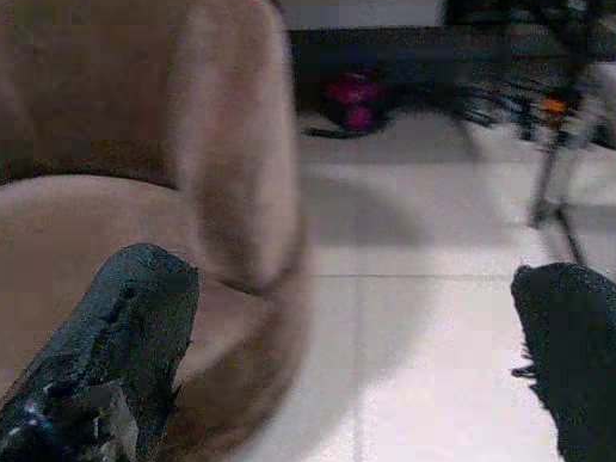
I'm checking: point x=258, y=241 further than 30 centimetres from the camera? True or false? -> true
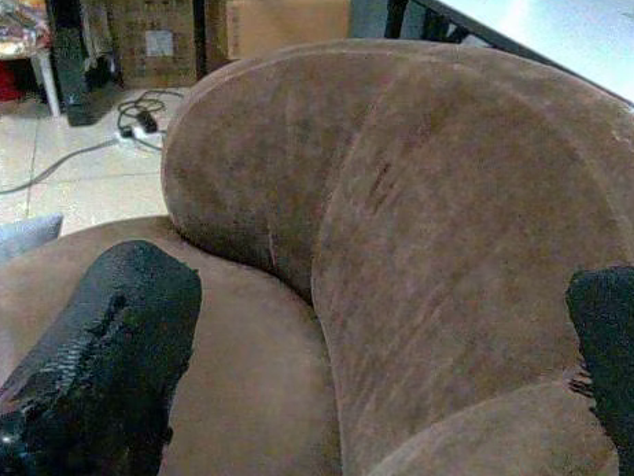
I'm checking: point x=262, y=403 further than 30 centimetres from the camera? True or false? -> true
